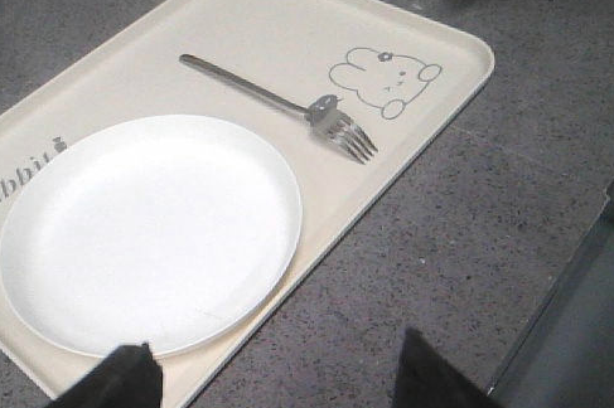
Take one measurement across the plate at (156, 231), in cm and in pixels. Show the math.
Real size ~ 18.1 cm
Edge pixels: (1, 235), (298, 235)
Size in the image = 298 - 1 = 297 px
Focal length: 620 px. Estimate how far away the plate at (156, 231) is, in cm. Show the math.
Distance from the camera = focal length * real size / size in the image = 620 * 18.1 / 297 = 37.8 cm
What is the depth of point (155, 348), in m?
0.339
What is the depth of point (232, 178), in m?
0.409
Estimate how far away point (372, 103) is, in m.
0.444
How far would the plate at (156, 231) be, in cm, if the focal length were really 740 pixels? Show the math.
Distance from the camera = focal length * real size / size in the image = 740 * 18.1 / 297 = 45.1 cm
